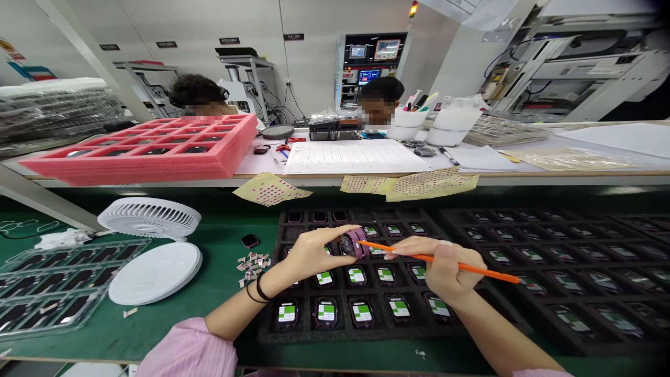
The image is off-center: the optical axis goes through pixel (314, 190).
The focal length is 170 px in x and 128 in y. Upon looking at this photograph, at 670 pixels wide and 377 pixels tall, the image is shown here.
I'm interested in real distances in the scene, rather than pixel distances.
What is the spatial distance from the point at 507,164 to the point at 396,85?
2.262ft

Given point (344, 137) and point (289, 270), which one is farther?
point (344, 137)

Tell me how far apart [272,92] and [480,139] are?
10.222ft

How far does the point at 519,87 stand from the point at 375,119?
3.102 ft

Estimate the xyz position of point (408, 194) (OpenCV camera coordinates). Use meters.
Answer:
(0.224, 0.014, 0.396)

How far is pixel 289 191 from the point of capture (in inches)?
15.72

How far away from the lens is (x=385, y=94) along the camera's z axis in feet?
2.55

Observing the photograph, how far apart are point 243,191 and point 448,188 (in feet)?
1.55

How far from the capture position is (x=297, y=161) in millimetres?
386

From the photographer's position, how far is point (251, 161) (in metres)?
0.41

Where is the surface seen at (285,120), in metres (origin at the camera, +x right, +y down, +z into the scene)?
(-0.480, -1.568, 2.849)

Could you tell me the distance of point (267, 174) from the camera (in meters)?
0.35

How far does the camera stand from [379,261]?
37.5cm

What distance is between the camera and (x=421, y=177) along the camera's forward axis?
350mm

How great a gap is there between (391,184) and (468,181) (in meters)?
0.16

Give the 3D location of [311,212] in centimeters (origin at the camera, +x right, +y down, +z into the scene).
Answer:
(-0.5, 9.5, 52.0)

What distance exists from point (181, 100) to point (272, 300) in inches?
45.78

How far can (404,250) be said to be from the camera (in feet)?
0.60

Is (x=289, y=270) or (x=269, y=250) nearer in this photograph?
(x=289, y=270)

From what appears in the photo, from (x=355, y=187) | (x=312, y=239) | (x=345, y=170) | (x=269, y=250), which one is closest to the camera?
(x=312, y=239)

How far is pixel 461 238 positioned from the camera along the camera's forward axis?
0.43m

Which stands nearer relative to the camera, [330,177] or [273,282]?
[273,282]

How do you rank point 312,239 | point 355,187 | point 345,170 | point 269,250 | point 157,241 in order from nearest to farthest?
point 312,239 → point 345,170 → point 355,187 → point 269,250 → point 157,241
